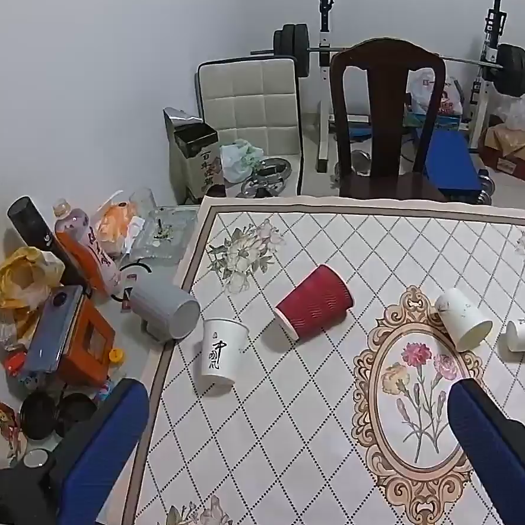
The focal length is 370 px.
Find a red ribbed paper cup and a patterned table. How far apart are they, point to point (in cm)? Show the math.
Red ribbed paper cup: pixel (314, 302), depth: about 53.7 cm
Patterned table: pixel (293, 465), depth: about 44.3 cm
Difference across the image: about 21.8 cm
Depth difference = 53.7 - 44.3 = 9.4 cm
Straight-line distance = sqrt(difference across the image^2 + depth difference^2) = sqrt(21.8^2 + 9.4^2) = 23.7 cm
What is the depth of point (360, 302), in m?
0.604
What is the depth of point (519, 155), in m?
1.825
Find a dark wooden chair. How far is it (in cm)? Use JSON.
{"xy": [385, 121], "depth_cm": 118.5}
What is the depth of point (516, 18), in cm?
152.1
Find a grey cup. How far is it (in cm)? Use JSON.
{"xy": [166, 309], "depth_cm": 53.1}
